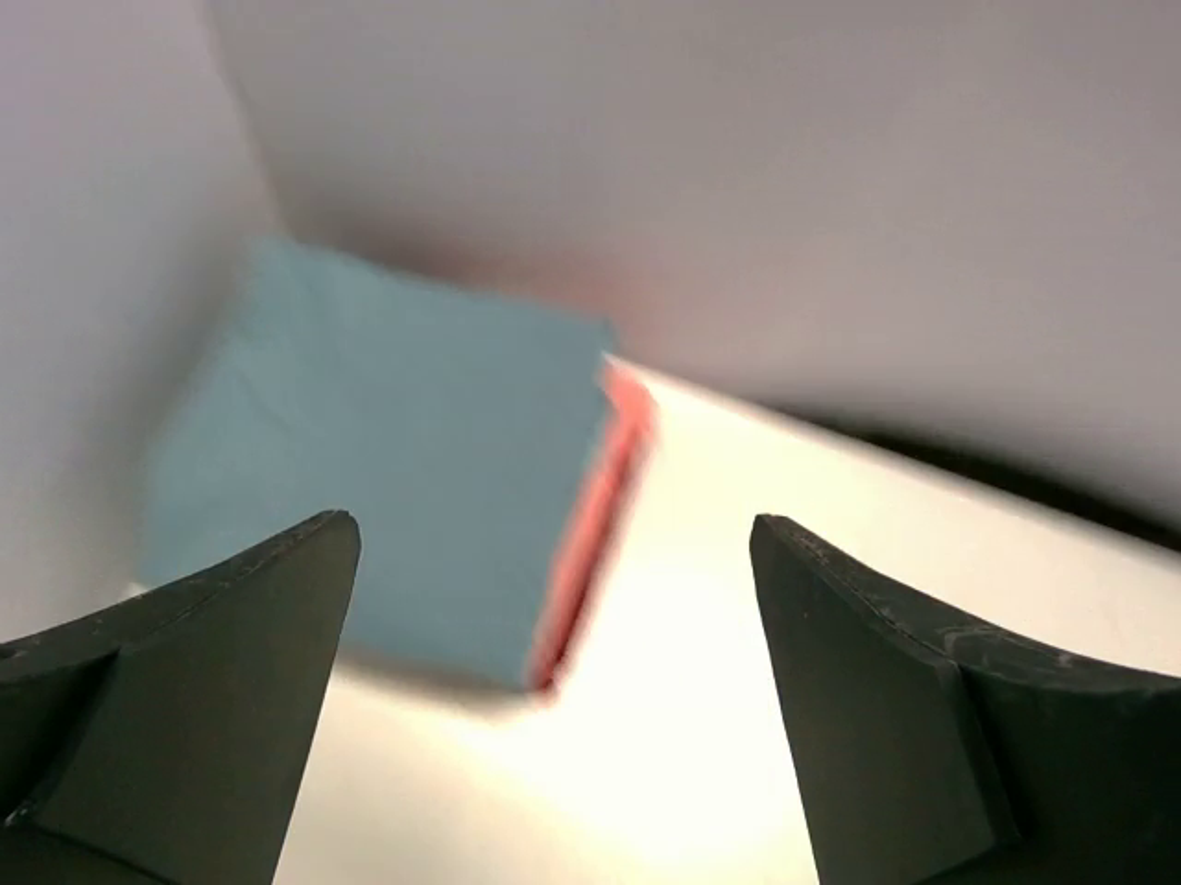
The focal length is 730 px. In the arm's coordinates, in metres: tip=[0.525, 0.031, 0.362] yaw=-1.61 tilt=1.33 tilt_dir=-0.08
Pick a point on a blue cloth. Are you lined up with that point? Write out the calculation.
Blue cloth: pixel (425, 406)
Going straight down, the gripper lands at: (487, 684)
Error right in the picture ~ -0.046 m
Error up in the picture ~ 0.157 m
Picture right, in the arm's axes = (cos(yaw), sin(yaw)) = (cos(-1.61), sin(-1.61)) = (-0.039, -0.999)
Picture up, in the arm's axes = (-sin(yaw), cos(yaw)) = (0.999, -0.039)
Move = error right * picture right + error up * picture up = -0.046 * (-0.039, -0.999) + 0.157 * (0.999, -0.039) = (0.159, 0.040) m
New position = tip + move = (0.525, 0.031) + (0.159, 0.040) = (0.684, 0.071) m
Distance to move = sqrt(0.159**2 + 0.040**2) = 0.164 m
Lined up (within 0.02 m)? 0.164 >= 0.02, so no
